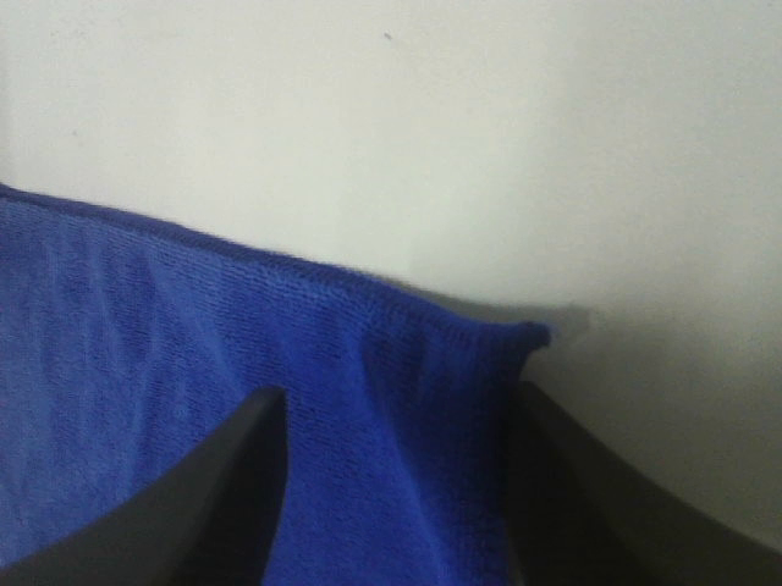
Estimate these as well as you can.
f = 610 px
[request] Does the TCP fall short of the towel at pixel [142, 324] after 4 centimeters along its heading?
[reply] Yes.
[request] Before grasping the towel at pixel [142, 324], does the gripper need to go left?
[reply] Yes.
